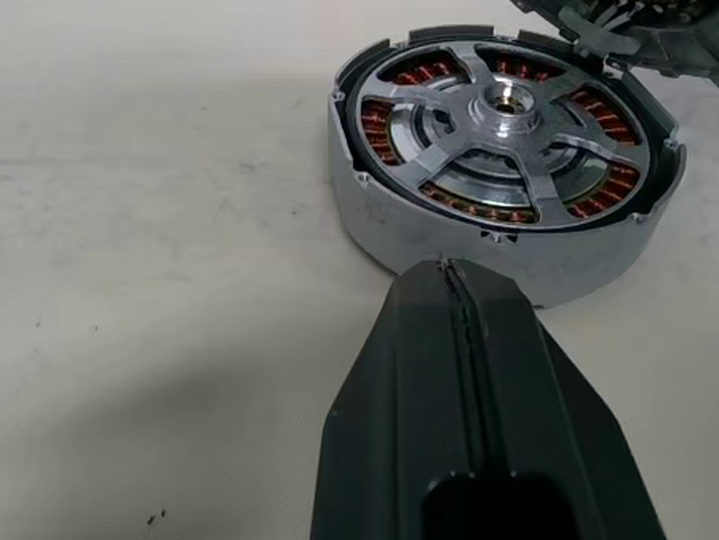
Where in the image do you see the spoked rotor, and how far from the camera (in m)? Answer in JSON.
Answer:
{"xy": [502, 114], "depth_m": 0.163}

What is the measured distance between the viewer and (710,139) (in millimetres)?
202

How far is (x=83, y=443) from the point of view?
12.8 cm

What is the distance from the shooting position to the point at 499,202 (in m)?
0.145

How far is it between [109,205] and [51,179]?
2.1 centimetres

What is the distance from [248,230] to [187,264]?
18 mm

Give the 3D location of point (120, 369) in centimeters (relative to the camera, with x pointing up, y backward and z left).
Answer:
(-2.1, -14.0, 5.1)

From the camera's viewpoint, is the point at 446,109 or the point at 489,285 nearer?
the point at 489,285

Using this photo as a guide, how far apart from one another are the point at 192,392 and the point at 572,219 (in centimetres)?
9.2

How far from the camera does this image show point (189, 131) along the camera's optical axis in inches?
7.64

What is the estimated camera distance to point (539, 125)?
0.162 metres

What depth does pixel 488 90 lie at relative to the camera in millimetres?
168

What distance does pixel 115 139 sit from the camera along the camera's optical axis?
190 millimetres

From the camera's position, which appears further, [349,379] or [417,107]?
[417,107]

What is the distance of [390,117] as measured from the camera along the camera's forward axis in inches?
6.49

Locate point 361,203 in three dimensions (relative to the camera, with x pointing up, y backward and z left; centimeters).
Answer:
(1.6, -15.1, -0.1)

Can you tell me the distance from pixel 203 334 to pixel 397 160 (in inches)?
2.44

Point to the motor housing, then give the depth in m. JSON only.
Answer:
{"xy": [387, 211], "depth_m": 0.145}

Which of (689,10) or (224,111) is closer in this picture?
(689,10)
